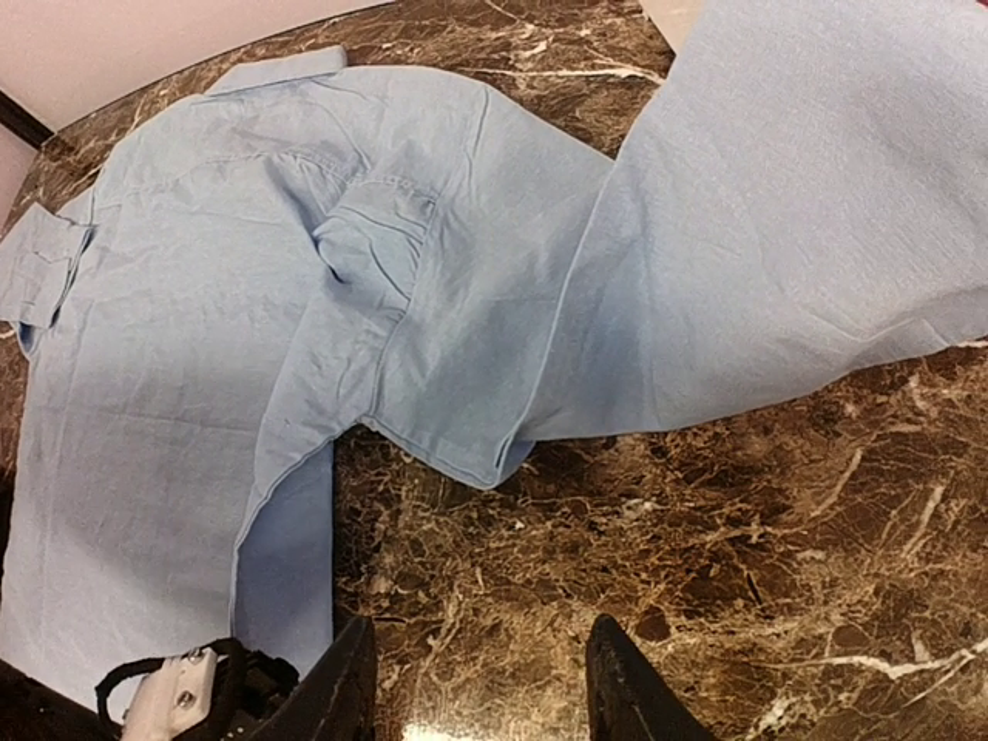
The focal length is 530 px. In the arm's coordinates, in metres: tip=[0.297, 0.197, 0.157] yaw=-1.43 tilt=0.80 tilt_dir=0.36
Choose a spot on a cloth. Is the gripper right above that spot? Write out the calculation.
Cloth: at (324, 247)
Where the gripper would land: (555, 584)
Gap right in the image ≈ -0.120 m
Gap up in the image ≈ 0.181 m
Image right, in the arm's axes = (cos(yaw), sin(yaw)) = (cos(-1.43), sin(-1.43)) = (0.140, -0.990)
Image up, in the arm's axes = (-sin(yaw), cos(yaw)) = (0.990, 0.140)
Move = gap right × image right + gap up × image up = -0.120 × (0.140, -0.990) + 0.181 × (0.990, 0.140) = (0.162, 0.144) m
Goal = tip + move = (0.297, 0.197) + (0.162, 0.144) = (0.459, 0.341) m
Distance to move = √(0.162² + 0.144²) = 0.217 m
Lined up (within 0.02 m)? 0.217 ≥ 0.02, so no
